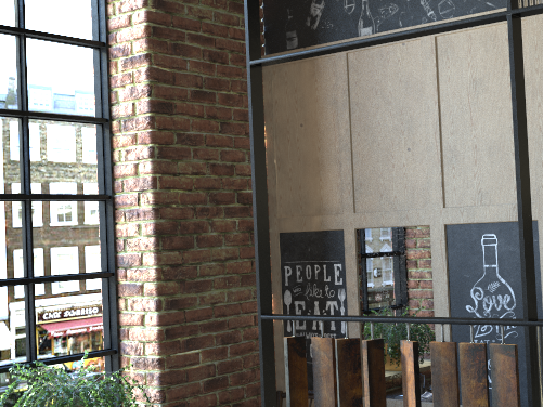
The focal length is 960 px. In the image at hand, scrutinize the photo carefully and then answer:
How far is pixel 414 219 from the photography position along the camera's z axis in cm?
420

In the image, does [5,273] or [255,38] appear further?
[5,273]

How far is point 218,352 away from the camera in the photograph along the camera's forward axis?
4.34 metres

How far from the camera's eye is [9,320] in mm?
3805

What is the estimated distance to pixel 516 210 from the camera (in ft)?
12.8

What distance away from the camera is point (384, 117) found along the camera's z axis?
430 cm

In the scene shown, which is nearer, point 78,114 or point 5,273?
point 5,273

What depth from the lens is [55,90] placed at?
4056 mm

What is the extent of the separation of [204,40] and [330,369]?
7.81ft

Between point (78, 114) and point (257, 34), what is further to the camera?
point (78, 114)

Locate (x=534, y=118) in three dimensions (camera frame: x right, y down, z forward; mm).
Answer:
(1057, -342, 3863)

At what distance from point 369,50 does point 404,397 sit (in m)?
2.41

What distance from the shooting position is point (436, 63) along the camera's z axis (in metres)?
4.13

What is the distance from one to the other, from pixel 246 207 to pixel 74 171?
2.87 feet

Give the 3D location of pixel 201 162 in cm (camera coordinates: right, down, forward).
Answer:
(-32, -18, 432)

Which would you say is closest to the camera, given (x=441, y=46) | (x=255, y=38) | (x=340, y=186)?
(x=255, y=38)

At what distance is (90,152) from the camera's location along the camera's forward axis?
419cm

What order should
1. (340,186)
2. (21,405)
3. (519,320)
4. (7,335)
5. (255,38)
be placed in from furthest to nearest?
(340,186) → (7,335) → (21,405) → (255,38) → (519,320)

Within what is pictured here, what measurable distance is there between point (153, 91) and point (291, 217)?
962 mm

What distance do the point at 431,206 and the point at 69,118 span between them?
63.1 inches

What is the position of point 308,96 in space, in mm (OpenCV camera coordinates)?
(174, -510, 4562)

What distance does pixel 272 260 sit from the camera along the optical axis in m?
4.68

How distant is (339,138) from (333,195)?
0.88 ft
